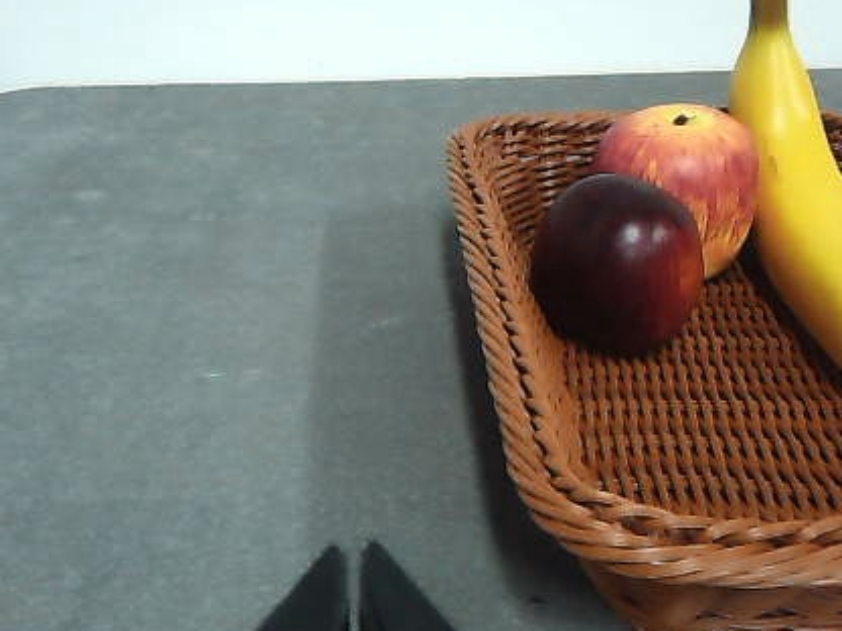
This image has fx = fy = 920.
Operator: Suppose a sheet of paper hides the photo's left half. Would most of the red apple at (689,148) be hidden?
Robot: No
Operator: Would the NumPy slice img[:, :img.shape[1] // 2] include the dark red-purple fruit at (616,274)?
Robot: No
